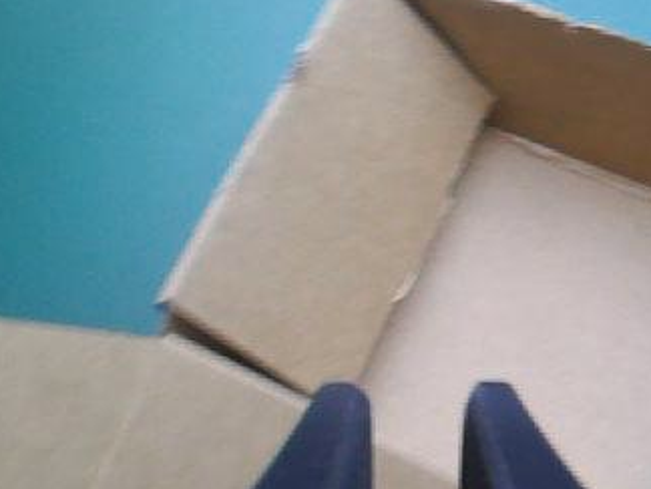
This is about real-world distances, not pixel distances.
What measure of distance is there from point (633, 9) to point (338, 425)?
47.0cm

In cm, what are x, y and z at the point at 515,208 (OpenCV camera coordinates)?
(9.4, -1.8, 48.4)

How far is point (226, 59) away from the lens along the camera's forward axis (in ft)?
1.750

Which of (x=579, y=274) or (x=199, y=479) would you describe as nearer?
(x=199, y=479)

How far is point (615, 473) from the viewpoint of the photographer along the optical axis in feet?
1.425

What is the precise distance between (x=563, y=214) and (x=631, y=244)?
3.6 centimetres

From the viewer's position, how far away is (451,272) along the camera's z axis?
0.476 m

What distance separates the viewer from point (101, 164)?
20.32 inches

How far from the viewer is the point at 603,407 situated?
0.445 meters

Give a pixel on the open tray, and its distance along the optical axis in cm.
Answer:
[605,341], 45.6 cm

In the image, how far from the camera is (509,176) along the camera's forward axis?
0.490 m

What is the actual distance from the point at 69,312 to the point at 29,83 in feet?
0.434

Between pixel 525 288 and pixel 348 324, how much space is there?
9.3 centimetres

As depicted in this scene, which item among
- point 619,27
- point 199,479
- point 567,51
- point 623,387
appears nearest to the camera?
point 199,479

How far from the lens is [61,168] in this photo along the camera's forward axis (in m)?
0.517

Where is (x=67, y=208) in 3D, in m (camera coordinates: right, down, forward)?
(-0.128, -0.019, 0.509)

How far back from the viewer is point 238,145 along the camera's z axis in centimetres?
51.2

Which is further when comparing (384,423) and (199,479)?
(384,423)
